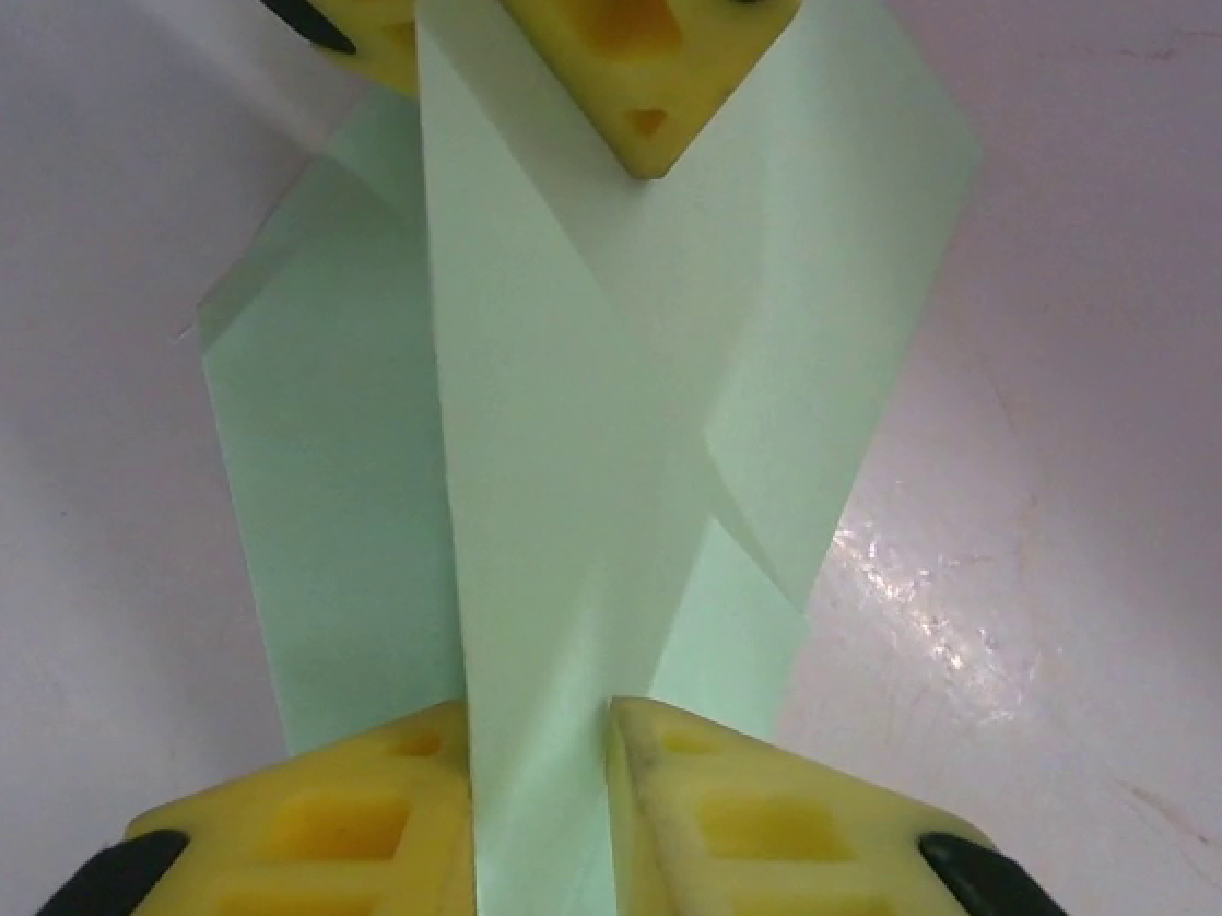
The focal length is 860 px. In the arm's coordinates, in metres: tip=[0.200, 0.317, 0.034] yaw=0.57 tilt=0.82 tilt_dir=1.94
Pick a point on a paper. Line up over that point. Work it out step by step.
Paper: pixel (558, 438)
Spot straight below the gripper: (545, 743)
Gap right in the image ≈ 0.001 m
Gap up in the image ≈ 0.035 m
Image right, in the arm's axes = (cos(yaw), sin(yaw)) = (cos(0.57), sin(0.57)) = (0.842, 0.540)
Image up, in the arm's axes = (-sin(yaw), cos(yaw)) = (-0.540, 0.842)
Move = gap right · image right + gap up · image up = 0.001 · (0.842, 0.540) + 0.035 · (-0.540, 0.842) = (-0.018, 0.030) m
Goal = tip + move = (0.200, 0.317) + (-0.018, 0.030) = (0.182, 0.347) m
Distance to move = √((-0.018)² + 0.030²) = 0.035 m
Lined up before the move (within 0.02 m)? 0.035 ≥ 0.02, so no
